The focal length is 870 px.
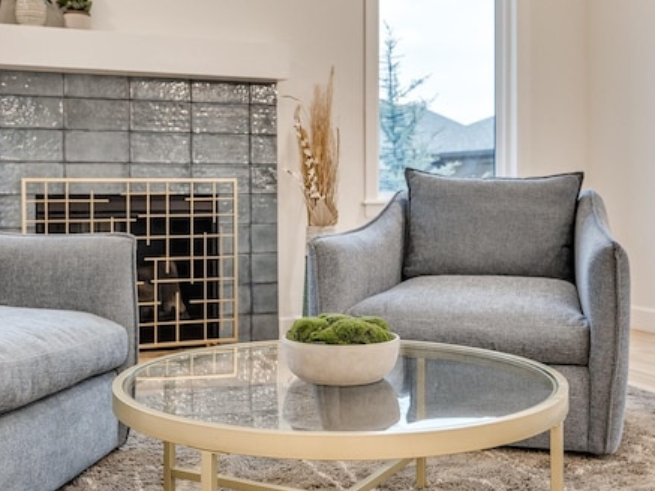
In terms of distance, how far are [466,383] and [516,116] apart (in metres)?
3.27

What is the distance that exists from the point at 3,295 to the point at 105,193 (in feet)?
5.30

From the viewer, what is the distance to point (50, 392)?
185 centimetres

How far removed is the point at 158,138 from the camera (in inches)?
151

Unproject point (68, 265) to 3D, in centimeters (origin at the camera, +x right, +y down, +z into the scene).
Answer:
(-65, 5, 218)

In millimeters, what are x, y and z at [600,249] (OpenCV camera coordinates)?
(696, 9, 2222)

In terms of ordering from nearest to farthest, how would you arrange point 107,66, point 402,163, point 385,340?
point 385,340, point 107,66, point 402,163

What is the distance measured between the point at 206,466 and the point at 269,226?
2.81 metres

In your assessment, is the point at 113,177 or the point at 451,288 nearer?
the point at 451,288

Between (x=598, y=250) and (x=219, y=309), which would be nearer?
(x=598, y=250)

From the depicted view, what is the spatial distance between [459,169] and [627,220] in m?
0.90

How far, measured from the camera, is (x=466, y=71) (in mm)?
4700

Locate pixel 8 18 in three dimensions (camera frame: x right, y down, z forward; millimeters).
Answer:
(-1341, -953, 3590)

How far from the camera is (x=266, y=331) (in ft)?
13.4

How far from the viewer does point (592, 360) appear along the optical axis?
2.21m

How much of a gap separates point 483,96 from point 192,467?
3.20m

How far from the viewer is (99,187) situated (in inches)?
148

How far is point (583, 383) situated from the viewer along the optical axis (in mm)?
2221

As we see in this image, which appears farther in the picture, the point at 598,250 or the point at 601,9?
the point at 601,9

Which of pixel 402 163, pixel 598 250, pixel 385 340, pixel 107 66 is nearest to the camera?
pixel 385 340

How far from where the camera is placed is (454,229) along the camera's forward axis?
2863 millimetres

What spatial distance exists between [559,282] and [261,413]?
5.01ft

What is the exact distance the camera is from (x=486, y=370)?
170 cm
